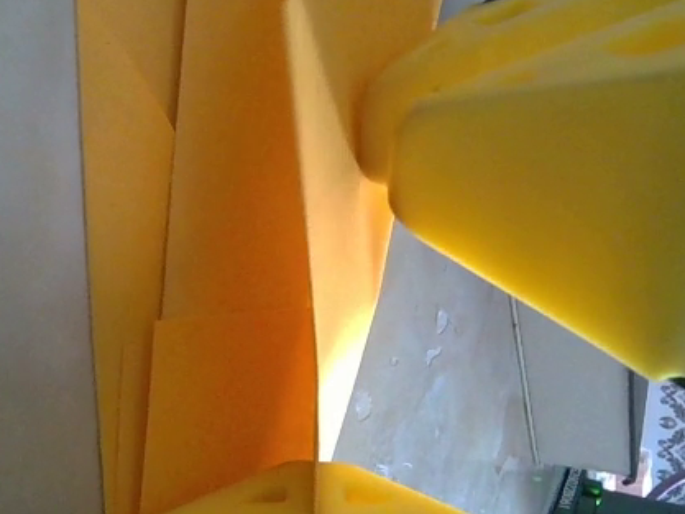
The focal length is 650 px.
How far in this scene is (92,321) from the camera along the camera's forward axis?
7.1 cm

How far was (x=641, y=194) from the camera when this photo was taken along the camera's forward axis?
2.52 inches

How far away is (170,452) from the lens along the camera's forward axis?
0.263 ft

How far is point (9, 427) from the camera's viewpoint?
63 millimetres

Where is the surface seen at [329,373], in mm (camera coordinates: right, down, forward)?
(-2, 17, 97)

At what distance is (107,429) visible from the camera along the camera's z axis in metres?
0.07

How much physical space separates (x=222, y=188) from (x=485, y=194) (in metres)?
0.03

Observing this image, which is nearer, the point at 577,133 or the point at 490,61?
the point at 577,133

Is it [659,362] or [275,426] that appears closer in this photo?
[659,362]

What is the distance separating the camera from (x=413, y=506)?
7.6 cm

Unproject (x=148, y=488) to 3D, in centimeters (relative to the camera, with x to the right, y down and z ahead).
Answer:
(-2.4, 2.9, 7.8)

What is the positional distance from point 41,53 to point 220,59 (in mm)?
25

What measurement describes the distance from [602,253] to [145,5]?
0.192 ft

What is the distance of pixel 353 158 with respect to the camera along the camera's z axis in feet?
0.31

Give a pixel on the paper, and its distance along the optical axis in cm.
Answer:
[240,189], 8.6 cm

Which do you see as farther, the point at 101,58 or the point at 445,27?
the point at 445,27

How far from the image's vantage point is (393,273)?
14.5cm

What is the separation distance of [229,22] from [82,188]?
0.03m
